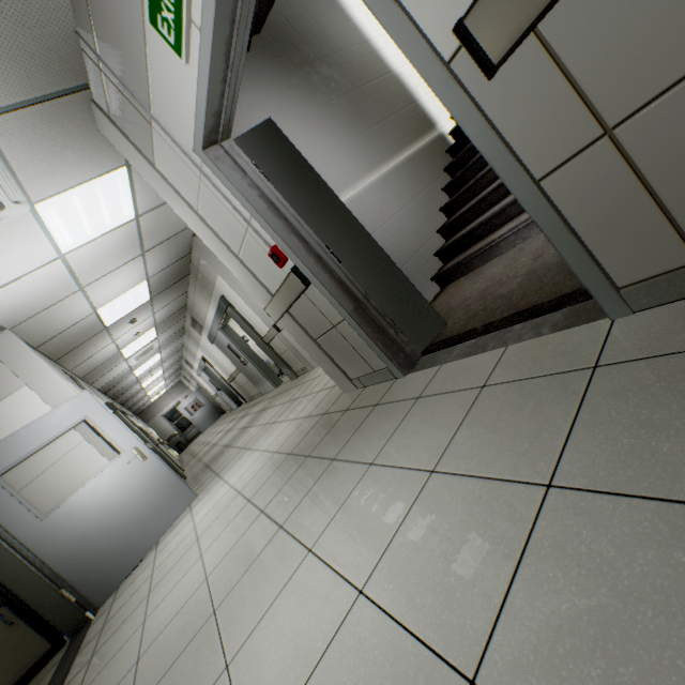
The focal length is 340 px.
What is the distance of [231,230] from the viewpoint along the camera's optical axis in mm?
2791

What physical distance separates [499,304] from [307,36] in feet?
13.8

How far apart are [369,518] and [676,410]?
1.10 m

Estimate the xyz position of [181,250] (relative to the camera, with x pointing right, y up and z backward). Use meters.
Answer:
(-2.99, 1.70, -6.36)

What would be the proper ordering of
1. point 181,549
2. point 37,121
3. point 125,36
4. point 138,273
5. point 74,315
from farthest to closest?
1. point 138,273
2. point 74,315
3. point 181,549
4. point 37,121
5. point 125,36

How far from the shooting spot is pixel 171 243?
584cm

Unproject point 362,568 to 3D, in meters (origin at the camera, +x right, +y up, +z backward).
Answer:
(0.07, -0.82, -1.24)

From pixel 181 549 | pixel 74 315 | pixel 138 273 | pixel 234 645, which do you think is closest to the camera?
pixel 234 645

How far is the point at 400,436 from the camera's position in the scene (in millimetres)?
1842

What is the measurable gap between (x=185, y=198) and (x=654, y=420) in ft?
10.8

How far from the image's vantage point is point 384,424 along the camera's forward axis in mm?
2119

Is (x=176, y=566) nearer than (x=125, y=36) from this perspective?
No

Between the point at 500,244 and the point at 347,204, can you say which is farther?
the point at 347,204

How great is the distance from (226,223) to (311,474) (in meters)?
2.05

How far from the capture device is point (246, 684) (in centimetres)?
120

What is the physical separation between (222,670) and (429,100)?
6.21m

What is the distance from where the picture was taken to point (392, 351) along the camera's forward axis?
2549 mm

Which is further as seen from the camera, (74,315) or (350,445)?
(74,315)

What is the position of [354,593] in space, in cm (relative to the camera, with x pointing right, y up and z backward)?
(4, -86, -117)

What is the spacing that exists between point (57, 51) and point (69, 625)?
5.02 metres

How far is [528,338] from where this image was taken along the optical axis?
5.53 ft

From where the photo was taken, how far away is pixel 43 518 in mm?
3611

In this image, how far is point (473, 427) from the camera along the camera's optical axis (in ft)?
4.70
